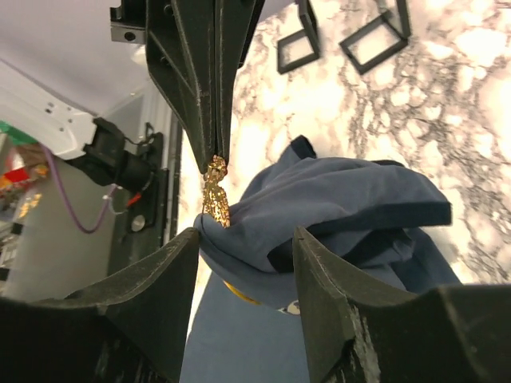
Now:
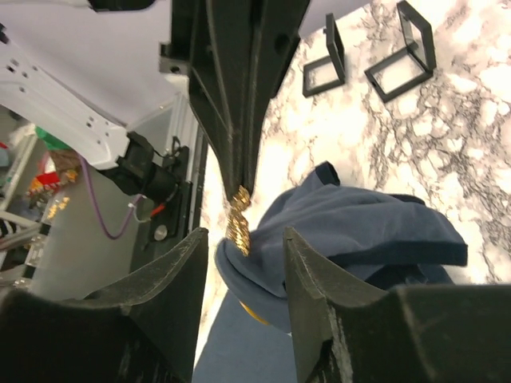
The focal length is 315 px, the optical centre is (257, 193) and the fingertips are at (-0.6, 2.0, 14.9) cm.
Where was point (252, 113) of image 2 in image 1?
[221, 73]
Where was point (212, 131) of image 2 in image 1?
[178, 100]
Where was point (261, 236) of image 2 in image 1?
[241, 209]
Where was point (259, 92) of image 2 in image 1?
[226, 48]
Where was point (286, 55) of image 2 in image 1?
[252, 9]
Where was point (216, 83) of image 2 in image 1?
[179, 43]
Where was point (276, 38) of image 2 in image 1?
out of view
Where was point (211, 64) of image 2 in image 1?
[171, 24]
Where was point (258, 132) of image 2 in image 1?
[229, 97]
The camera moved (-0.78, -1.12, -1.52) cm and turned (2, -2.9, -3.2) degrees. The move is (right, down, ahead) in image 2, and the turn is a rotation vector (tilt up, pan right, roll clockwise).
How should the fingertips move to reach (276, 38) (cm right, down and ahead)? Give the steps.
In image 1: out of view, so can't triangulate
Depth by eye ≈ 14.8 cm
Right of the camera = (x − centre x) × depth / focal length = (276 − 257) × 14.8 / 315 = 0.9 cm
Down from the camera = (y − centre y) × depth / focal length = (38 − 193) × 14.8 / 315 = -7.3 cm
Offset = (right, down, depth) − fingertips = (0.9, -7.3, 14.8) − (-0.6, 2.0, 14.9) = (1.5, -9.3, -0.1) cm
Between the fingers? no
